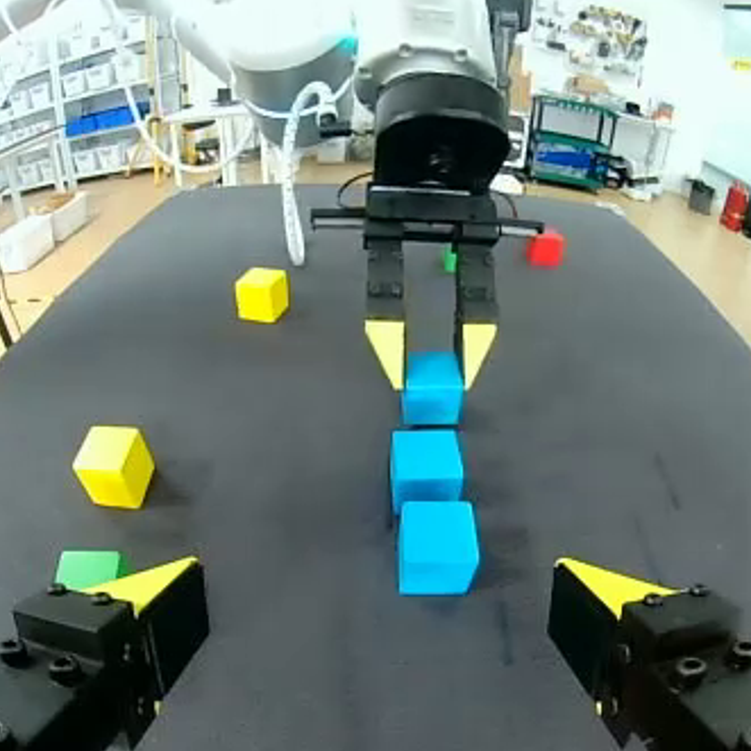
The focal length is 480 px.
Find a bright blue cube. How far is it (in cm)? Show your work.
Location: (439, 557)
Opposite edges: (400, 549), (477, 549)
Size in pixels = 477 - 400 = 77 px
True size ≈ 3.0 cm
Distance = focal length * true size / size in pixels = 480 * 3.0 / 77 = 18.7 cm
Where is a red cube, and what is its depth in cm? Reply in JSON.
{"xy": [545, 250], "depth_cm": 45.1}
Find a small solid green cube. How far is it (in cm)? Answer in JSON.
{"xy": [80, 568], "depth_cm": 15.5}
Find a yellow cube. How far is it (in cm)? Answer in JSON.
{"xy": [112, 466], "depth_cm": 19.9}
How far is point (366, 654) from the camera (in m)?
0.17
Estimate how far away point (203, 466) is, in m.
0.24
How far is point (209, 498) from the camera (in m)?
0.23
